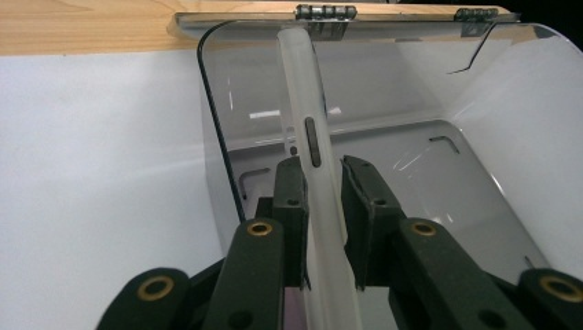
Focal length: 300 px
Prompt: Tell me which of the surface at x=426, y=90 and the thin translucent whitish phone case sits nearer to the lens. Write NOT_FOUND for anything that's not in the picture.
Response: The thin translucent whitish phone case

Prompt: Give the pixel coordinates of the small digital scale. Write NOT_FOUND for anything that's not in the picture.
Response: NOT_FOUND

